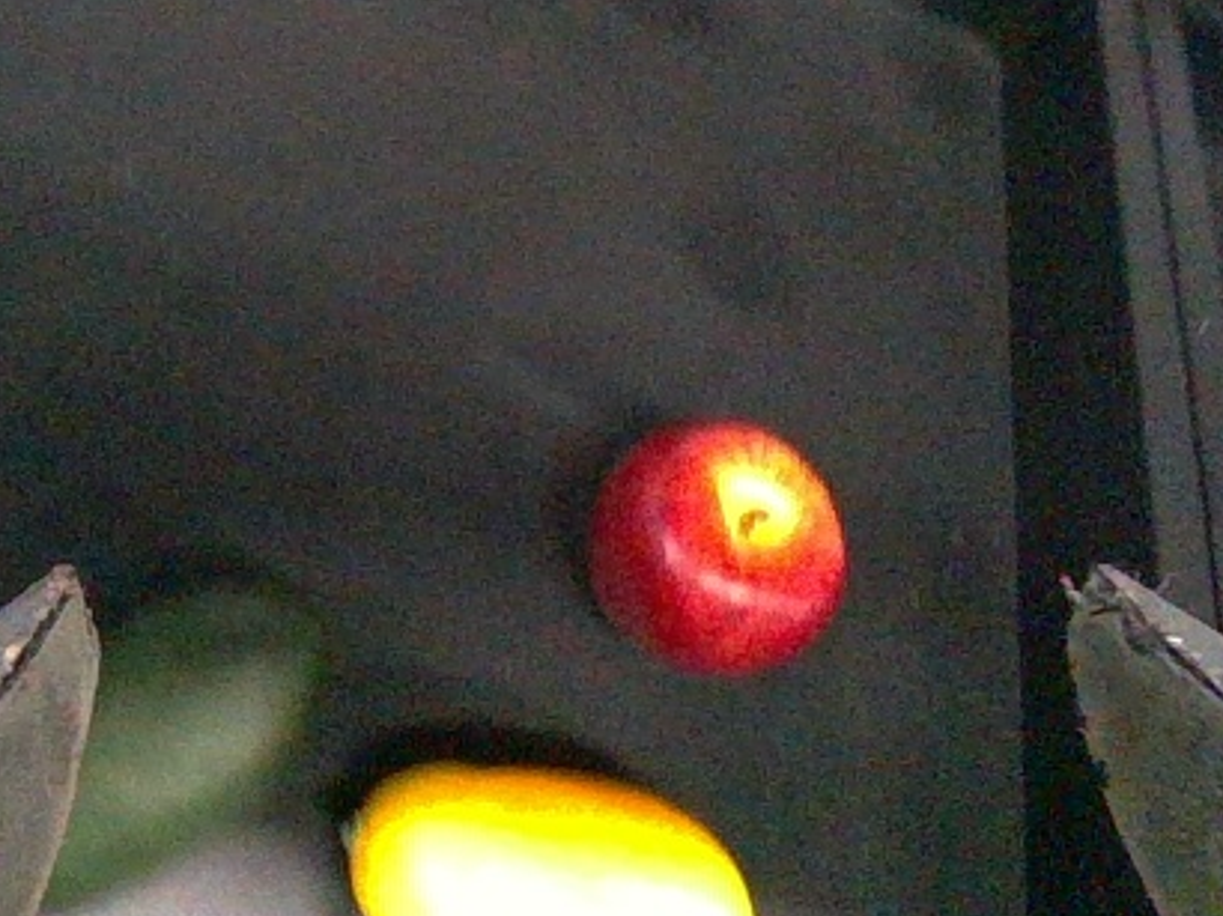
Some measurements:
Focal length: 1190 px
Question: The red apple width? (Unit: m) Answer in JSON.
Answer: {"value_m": 0.087}

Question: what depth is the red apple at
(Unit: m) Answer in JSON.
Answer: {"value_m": 0.382}

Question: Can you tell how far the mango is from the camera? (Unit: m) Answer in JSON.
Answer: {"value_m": 0.323}

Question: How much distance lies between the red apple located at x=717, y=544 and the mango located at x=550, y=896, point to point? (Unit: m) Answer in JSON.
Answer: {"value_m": 0.119}

